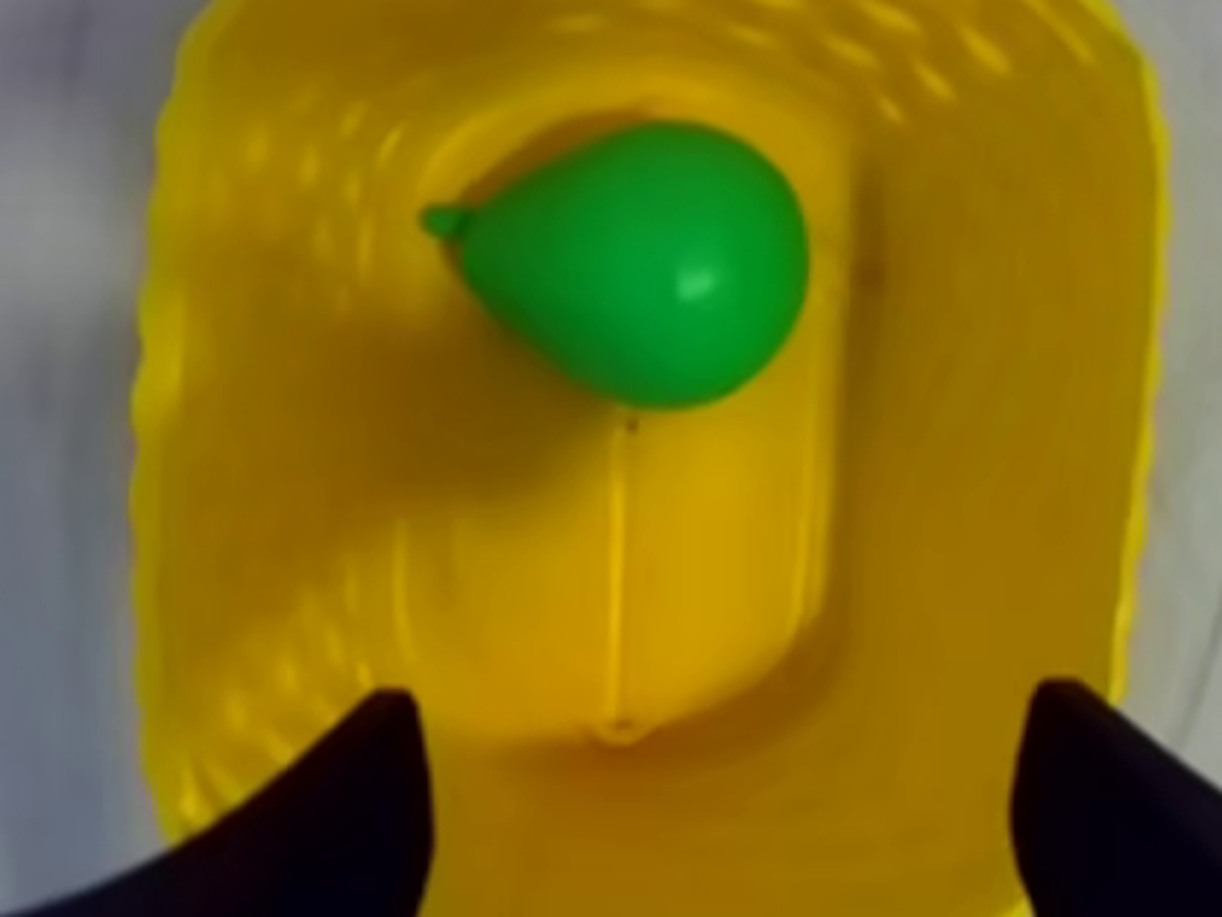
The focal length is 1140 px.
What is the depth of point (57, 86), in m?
0.273
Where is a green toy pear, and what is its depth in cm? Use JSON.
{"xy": [649, 259], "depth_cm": 22.8}
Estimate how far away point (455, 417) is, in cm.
29.3
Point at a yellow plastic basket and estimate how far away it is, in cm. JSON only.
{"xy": [282, 455], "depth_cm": 23.5}
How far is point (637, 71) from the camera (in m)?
0.274
